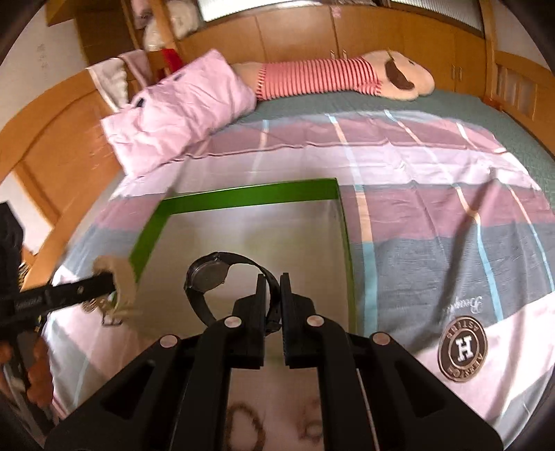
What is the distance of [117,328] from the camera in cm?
24.1

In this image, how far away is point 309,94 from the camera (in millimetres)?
794

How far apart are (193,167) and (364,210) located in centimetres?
42.6

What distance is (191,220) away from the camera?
0.339m

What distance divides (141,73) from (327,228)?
0.946 metres

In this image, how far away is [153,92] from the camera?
0.503m

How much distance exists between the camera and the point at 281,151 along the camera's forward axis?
47.3cm

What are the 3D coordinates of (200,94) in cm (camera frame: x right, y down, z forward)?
(-25.0, -44.7, 59.5)

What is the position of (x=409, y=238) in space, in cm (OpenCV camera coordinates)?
(18.4, 1.7, 25.0)

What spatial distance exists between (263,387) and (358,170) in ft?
1.232

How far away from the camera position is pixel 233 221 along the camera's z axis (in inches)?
12.95

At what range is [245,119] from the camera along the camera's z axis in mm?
686

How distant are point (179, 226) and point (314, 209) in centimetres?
23.3

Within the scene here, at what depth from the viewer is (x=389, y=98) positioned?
2.102 feet

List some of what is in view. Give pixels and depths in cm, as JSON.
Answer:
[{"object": "tray", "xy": [250, 198], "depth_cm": 29.3}]

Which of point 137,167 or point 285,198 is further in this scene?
point 137,167

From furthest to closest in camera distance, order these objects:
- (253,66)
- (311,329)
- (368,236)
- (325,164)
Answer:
(253,66) > (325,164) > (368,236) > (311,329)

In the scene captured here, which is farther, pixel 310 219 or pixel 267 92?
pixel 267 92
